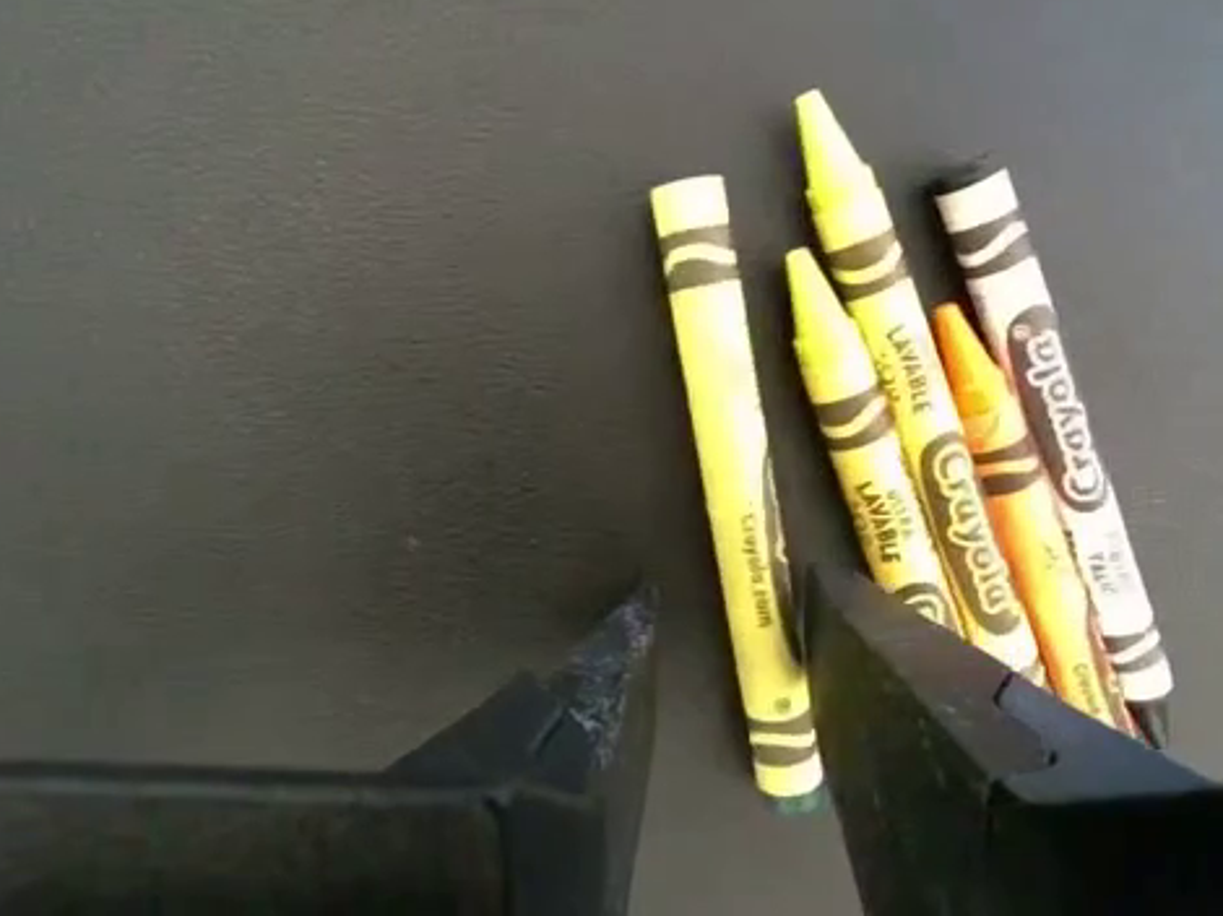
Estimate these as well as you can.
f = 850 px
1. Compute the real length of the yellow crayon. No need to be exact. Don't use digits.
Eight centimetres.
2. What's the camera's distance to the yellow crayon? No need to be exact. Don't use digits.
Ten centimetres.
